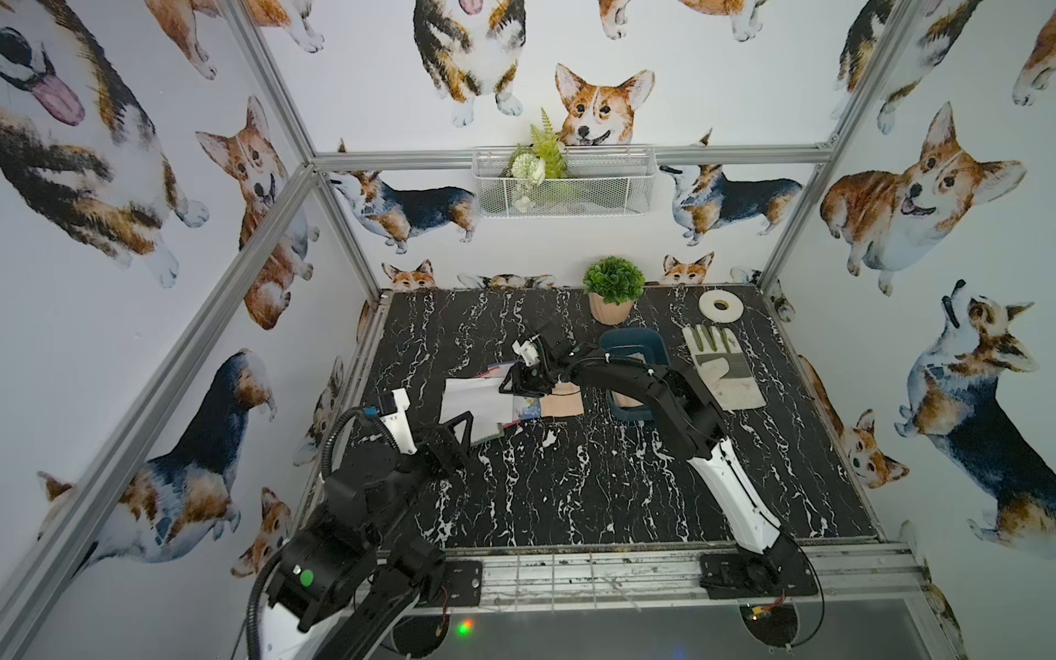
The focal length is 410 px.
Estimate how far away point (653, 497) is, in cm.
85.1
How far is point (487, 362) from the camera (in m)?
1.076
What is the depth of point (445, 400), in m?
0.987
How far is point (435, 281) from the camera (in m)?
1.252
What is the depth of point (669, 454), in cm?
64.3
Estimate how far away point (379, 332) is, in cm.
115.7
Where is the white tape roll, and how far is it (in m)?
(706, 306), 1.194 m
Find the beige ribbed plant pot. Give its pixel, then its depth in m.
(607, 314), 1.103 m
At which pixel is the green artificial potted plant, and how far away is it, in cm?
(619, 281), 101.6 cm
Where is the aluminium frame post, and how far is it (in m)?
(361, 265), 1.154 m
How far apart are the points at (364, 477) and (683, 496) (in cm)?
65.5
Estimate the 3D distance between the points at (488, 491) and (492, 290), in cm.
60.7
